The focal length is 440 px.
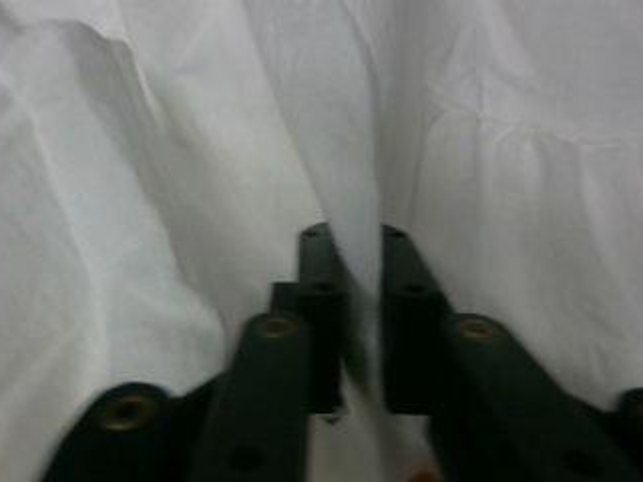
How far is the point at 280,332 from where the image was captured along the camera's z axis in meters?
0.07

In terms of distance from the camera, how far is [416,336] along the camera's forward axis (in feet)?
0.25

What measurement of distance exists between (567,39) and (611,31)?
0.01m

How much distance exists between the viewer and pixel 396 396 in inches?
3.09

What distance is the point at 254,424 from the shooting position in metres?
0.05

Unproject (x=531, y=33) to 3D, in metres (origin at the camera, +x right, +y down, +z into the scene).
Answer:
(0.079, -0.078, 0.166)

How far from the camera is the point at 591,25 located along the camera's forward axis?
0.17 metres

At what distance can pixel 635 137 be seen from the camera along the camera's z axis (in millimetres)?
153

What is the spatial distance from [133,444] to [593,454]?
0.05 meters

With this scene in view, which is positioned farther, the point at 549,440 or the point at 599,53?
the point at 599,53

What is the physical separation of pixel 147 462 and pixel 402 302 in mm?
45

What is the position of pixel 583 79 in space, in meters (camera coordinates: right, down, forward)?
(0.095, -0.059, 0.161)

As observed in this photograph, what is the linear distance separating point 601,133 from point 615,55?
0.03 metres

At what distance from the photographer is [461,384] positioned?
0.204 feet

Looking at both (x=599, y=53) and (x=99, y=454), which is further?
(x=599, y=53)

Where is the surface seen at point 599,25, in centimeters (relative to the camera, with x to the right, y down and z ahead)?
(10.3, -8.0, 16.5)

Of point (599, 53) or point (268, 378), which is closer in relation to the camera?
point (268, 378)

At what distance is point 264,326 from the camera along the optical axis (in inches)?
2.83

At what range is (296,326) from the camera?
70 mm
